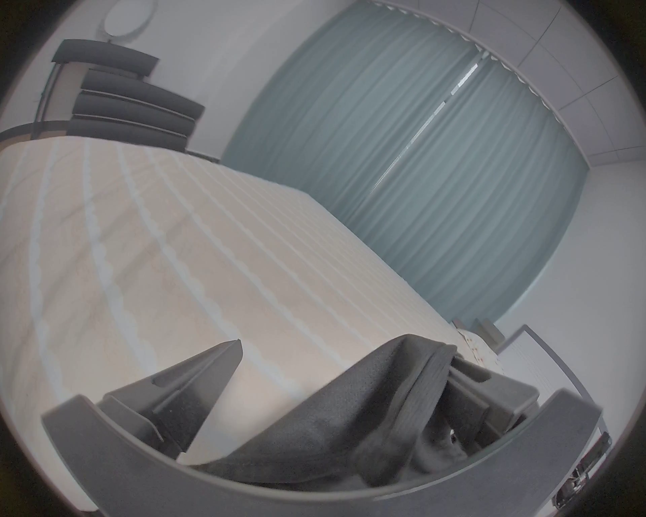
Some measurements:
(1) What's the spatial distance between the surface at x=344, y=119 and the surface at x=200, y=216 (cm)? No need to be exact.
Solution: Estimated: 156cm.
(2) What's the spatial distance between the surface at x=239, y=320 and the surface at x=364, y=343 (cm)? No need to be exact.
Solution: Estimated: 21cm.
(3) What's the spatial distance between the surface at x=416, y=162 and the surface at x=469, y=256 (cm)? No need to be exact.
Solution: Estimated: 88cm.
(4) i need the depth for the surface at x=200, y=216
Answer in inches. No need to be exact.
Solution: It's 10in away.
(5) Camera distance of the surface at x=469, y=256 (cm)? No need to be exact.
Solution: The camera is 117cm from the surface at x=469, y=256.
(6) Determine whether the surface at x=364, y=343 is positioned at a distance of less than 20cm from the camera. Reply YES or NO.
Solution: NO.
